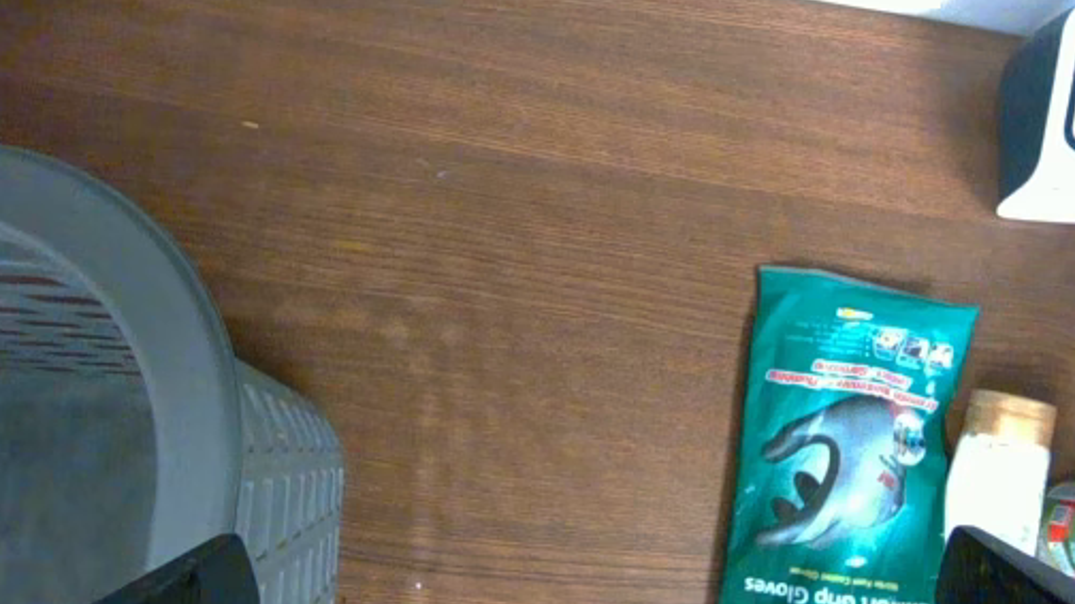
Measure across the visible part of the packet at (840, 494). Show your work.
True span ≈ 12.6 cm
Edges: (738, 486), (942, 503)
Span in the image = √((942 − 738)² + (503 − 486)²) = 205 px
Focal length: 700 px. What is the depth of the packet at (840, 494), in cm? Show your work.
Distance = focal length × true span / span in the image = 700 × 12.6 / 205 = 43.0 cm
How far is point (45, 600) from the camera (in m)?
0.380
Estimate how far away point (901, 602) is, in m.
0.408
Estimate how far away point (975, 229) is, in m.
0.479
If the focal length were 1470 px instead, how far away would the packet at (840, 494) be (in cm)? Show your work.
Distance = focal length × true span / span in the image = 1470 × 12.6 / 205 = 90.4 cm
